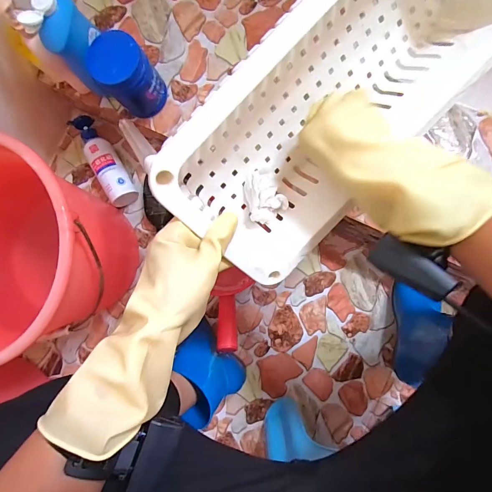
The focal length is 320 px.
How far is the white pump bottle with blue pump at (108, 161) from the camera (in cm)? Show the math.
Edge pixels: (78, 116), (129, 205)
Real size ≈ 23.4 cm
Size in the image = sqrt((129 - 78)^2 + (205 - 116)^2) = 103 px
Depth = focal length * real size / size in the image = 320 * 23.4 / 103 = 72.7 cm
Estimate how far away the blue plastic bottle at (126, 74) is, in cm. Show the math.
Edge pixels: (95, 37), (157, 114)
Real size ≈ 17.3 cm
Size in the image = sqrt((157 - 95)^2 + (114 - 37)^2) = 99 px
Depth = focal length * real size / size in the image = 320 * 17.3 / 99 = 55.9 cm
